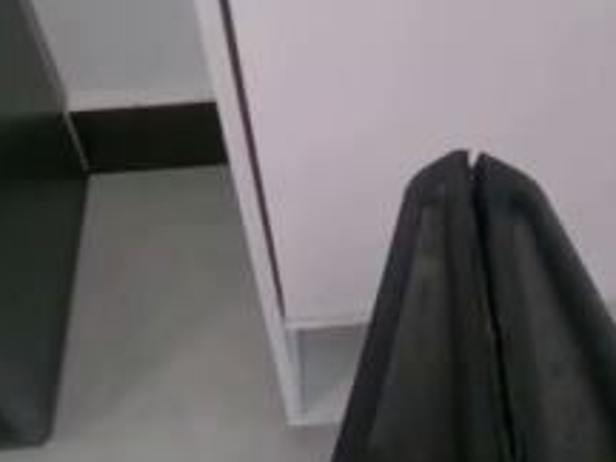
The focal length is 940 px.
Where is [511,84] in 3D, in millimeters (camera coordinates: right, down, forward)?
(91, -65, 407)

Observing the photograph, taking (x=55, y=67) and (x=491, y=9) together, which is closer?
(x=491, y=9)

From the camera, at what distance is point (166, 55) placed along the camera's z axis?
0.737 m

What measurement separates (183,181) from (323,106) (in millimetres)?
415

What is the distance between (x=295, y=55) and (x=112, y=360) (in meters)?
0.383

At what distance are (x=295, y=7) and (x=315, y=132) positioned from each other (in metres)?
0.072

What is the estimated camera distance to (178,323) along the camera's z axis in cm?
72.2

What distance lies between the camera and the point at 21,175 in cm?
65.9

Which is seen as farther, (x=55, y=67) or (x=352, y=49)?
(x=55, y=67)

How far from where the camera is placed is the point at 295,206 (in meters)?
0.465

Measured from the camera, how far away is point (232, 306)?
0.727m

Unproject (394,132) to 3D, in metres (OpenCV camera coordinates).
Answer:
(0.041, -0.045, 0.428)

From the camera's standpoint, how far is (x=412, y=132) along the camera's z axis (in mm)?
428

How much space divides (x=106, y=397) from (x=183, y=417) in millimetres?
60

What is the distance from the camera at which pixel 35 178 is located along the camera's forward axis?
2.245 ft

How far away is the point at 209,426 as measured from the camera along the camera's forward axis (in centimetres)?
66.4

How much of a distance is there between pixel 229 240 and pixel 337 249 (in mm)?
287

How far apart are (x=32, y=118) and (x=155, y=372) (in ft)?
0.665

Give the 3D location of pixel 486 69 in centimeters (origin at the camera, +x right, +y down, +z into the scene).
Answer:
(7.8, -7.0, 40.0)

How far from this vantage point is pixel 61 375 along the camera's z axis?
701 mm
